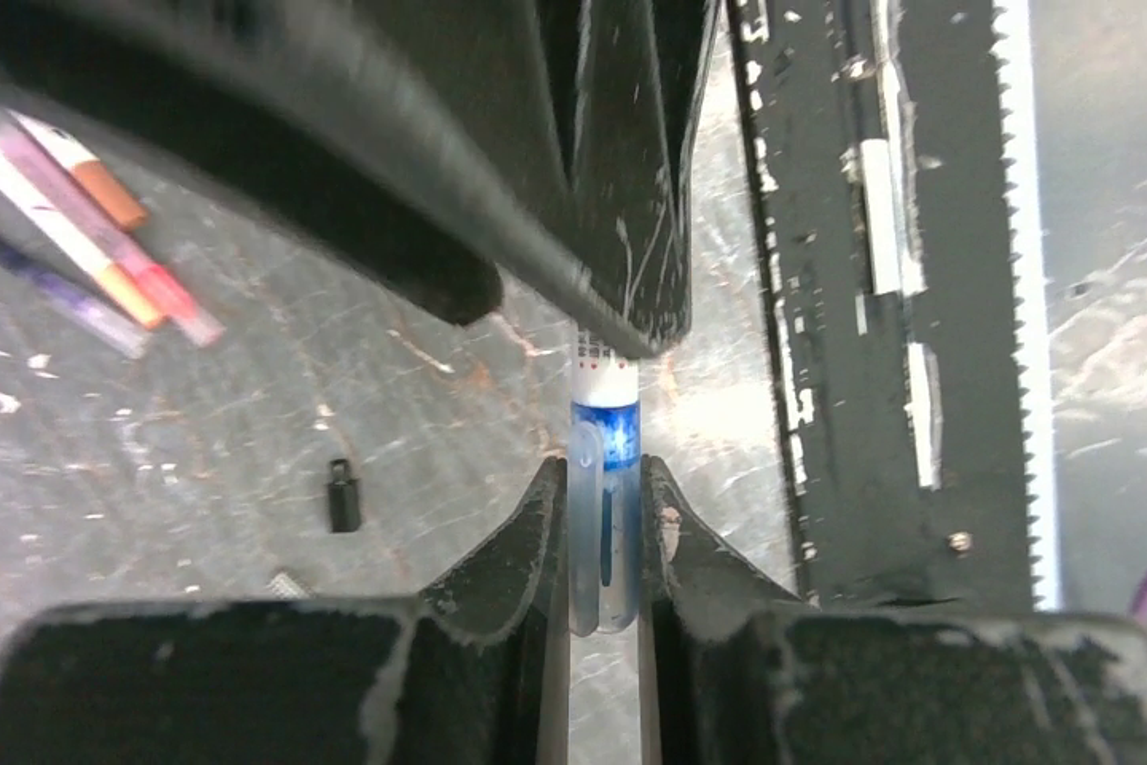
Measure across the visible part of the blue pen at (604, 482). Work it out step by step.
True size: about 1.2 cm
Endpoints: (567, 482), (639, 482)
Size in the image = 639 - 567 = 72 px
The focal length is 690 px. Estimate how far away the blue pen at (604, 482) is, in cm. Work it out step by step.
Depth = focal length * true size / size in the image = 690 * 1.2 / 72 = 11.5 cm
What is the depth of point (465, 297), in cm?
13.1
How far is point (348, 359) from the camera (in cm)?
31.6
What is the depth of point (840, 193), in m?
0.32
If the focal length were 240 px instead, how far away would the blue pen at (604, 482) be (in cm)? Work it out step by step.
Depth = focal length * true size / size in the image = 240 * 1.2 / 72 = 4.0 cm
